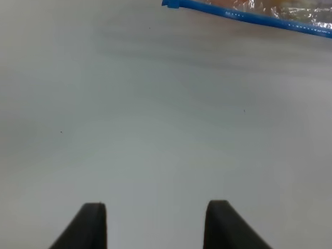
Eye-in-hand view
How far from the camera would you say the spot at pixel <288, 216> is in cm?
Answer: About 37.8 cm.
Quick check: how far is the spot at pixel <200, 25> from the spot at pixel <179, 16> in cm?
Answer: About 2.3 cm.
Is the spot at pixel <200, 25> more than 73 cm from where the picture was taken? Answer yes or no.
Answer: No.
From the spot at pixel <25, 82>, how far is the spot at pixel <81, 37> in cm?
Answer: About 7.0 cm.
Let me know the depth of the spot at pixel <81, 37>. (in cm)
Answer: About 41.5 cm.
